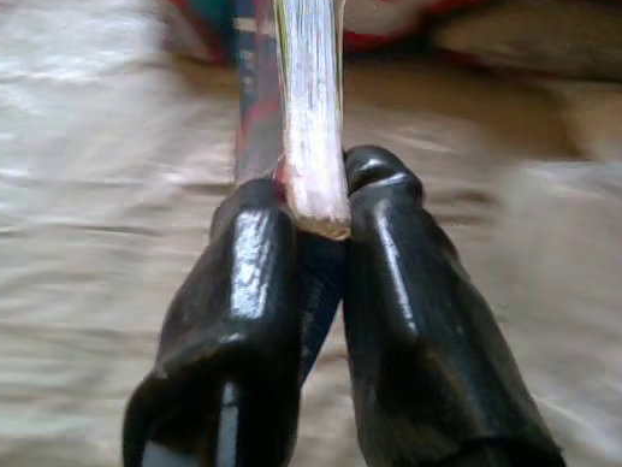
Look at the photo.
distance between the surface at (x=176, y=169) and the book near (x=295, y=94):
0.529 metres
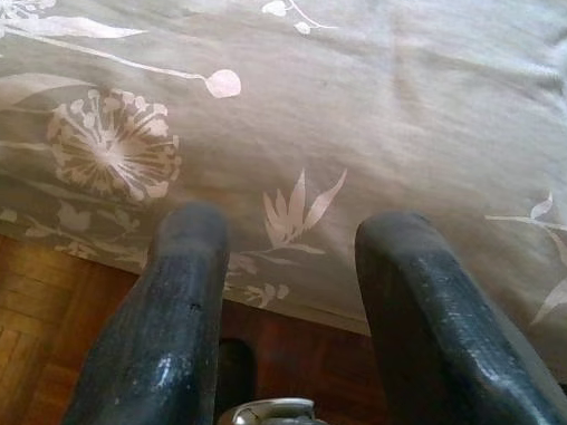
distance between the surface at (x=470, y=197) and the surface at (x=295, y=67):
0.134 metres
